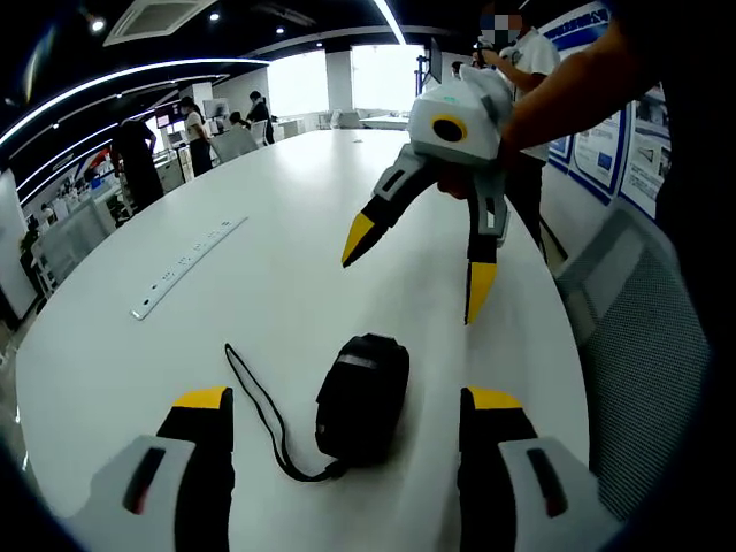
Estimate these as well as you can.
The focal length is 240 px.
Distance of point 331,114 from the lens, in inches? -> Depth: 181.8 in.
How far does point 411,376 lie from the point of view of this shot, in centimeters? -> 20.4 cm.
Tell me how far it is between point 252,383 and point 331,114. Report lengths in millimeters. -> It's about 5941 mm.
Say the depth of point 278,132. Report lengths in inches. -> It's 174.1 in away.
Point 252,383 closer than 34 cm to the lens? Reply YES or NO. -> YES
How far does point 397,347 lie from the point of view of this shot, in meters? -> Its depth is about 0.142 m.
